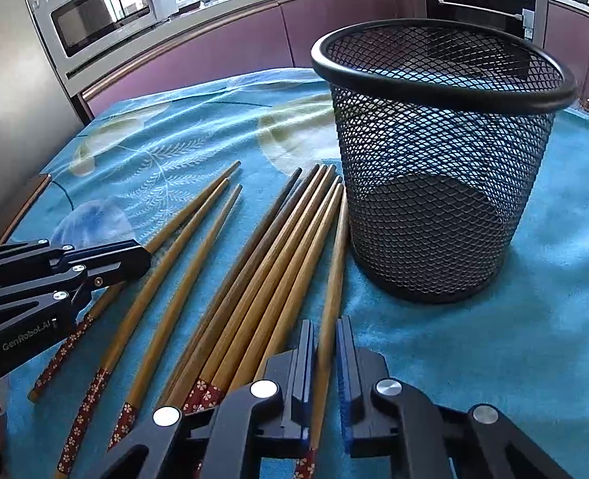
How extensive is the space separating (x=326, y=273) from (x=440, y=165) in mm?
84

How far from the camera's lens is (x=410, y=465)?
0.048 m

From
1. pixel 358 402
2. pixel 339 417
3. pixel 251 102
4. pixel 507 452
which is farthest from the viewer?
pixel 251 102

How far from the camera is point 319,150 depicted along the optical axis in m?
0.215

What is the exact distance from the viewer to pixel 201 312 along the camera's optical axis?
150 millimetres

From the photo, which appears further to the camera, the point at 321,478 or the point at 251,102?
the point at 251,102

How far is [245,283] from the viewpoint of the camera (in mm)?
153

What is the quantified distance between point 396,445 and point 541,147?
9.6 centimetres

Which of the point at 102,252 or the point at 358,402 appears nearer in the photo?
the point at 358,402

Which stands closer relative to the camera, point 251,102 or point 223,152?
point 223,152

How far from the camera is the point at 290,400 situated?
77 millimetres

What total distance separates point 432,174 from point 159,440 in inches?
3.95

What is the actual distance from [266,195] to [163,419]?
0.494 ft

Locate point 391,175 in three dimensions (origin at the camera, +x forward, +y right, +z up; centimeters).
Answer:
(9.0, 2.9, 2.0)

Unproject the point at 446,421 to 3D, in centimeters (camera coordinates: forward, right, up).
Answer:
(6.3, 3.8, -4.7)

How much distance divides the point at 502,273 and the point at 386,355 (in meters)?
0.070

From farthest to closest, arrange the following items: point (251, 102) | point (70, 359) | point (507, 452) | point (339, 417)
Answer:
point (251, 102) → point (70, 359) → point (339, 417) → point (507, 452)

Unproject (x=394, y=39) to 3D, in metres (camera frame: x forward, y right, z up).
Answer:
(0.110, 0.041, 0.087)

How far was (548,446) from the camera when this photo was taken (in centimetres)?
7.0

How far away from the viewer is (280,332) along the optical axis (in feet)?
0.423

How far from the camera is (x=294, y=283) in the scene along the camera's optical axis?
14.5cm

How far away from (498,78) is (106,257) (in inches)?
8.46

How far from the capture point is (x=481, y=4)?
132.3 cm
